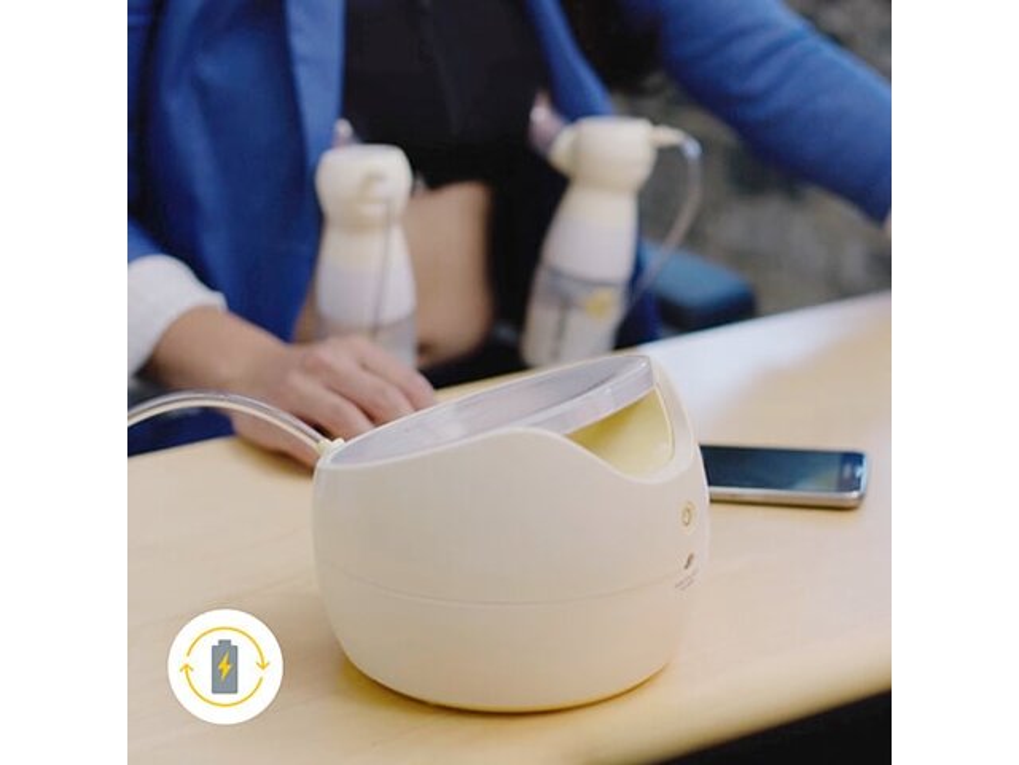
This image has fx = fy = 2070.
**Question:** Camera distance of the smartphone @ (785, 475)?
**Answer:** It's roughly 90 centimeters from the lens.

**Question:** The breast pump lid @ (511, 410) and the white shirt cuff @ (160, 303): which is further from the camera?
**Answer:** It would be the white shirt cuff.

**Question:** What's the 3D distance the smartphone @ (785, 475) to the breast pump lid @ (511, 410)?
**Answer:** roughly 18 centimeters

